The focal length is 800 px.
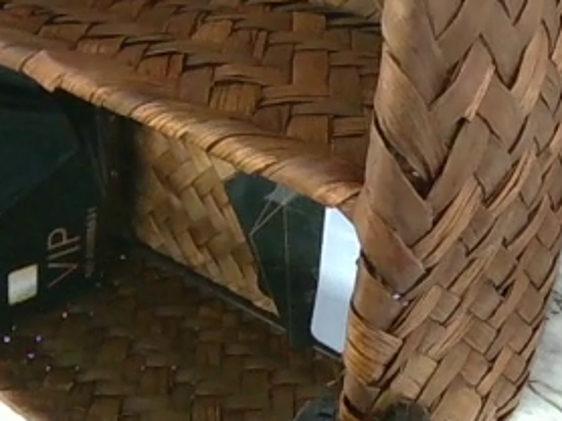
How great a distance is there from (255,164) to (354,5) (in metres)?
0.08

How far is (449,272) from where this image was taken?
0.406ft

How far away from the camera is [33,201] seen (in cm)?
21.9

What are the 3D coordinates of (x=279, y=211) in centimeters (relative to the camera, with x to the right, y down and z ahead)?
(0.0, 0.1, 21.7)

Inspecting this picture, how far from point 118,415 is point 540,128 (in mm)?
121

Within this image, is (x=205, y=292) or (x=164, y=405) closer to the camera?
(x=164, y=405)

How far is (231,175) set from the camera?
0.750ft

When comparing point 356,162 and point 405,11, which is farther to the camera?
point 356,162

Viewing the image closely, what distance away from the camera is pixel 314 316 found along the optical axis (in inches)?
8.40

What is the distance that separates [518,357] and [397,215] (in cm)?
8.3

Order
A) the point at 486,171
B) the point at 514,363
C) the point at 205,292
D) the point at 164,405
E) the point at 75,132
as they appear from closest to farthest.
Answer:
the point at 486,171
the point at 514,363
the point at 164,405
the point at 75,132
the point at 205,292

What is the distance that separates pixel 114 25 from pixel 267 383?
92 millimetres

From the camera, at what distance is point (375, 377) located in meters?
0.12

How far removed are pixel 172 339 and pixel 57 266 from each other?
3.9 cm

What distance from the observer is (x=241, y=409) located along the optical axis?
19.6 centimetres

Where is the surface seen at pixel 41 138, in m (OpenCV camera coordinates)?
(-0.056, -0.016, 0.201)

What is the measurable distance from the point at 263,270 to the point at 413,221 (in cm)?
11.7

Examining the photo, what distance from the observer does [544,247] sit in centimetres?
15.9

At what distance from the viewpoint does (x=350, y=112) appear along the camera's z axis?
140 mm

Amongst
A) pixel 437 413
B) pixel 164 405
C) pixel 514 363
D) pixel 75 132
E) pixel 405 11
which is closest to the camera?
pixel 405 11

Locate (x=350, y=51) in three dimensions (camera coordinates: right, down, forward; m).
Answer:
(0.015, -0.032, 0.166)

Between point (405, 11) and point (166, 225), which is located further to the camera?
point (166, 225)

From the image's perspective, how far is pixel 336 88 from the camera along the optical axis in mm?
150
